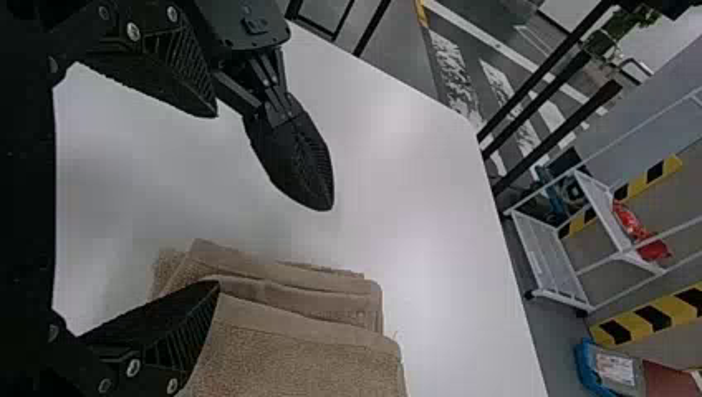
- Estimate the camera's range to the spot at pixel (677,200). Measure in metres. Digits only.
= 1.736
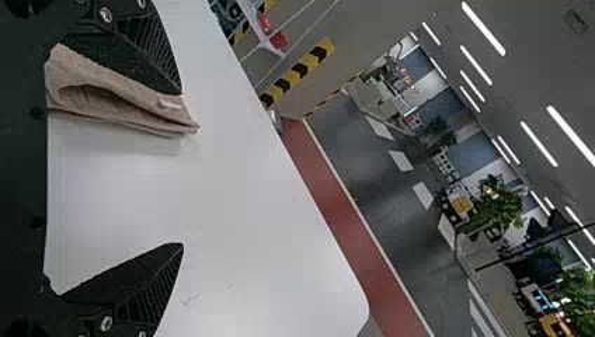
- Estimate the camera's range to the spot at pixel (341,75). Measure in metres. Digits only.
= 2.776
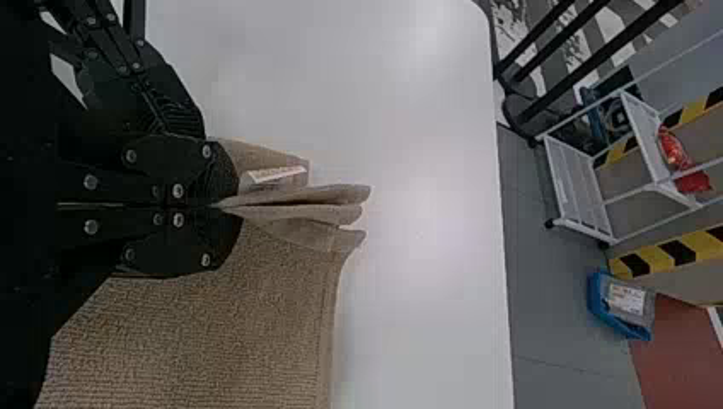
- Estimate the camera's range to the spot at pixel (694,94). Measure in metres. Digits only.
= 1.788
